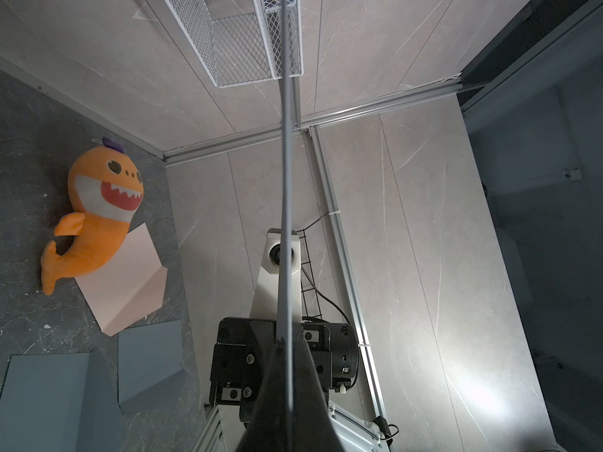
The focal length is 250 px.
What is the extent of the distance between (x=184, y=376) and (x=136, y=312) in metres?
0.23

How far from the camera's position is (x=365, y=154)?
80.6cm

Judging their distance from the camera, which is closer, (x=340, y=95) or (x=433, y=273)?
(x=340, y=95)

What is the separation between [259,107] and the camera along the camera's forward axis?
67.3cm

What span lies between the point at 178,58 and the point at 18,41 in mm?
211

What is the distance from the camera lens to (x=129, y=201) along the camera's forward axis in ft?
1.38

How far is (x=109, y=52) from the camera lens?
387mm

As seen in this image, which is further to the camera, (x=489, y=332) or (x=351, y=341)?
(x=489, y=332)

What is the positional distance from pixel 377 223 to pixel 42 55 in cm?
80.2

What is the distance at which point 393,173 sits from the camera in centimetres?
80.1

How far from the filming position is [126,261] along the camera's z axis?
1.643 ft

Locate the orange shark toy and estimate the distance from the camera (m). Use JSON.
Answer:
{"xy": [101, 219], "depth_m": 0.388}

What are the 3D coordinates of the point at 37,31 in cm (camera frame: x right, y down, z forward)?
(-36.9, -25.4, 32.4)

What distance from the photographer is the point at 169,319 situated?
0.61 meters

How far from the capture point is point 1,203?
0.985 ft

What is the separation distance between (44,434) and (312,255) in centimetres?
62.5

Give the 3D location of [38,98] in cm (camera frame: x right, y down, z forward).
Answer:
(-41.8, -18.9, 37.4)

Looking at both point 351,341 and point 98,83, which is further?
point 98,83
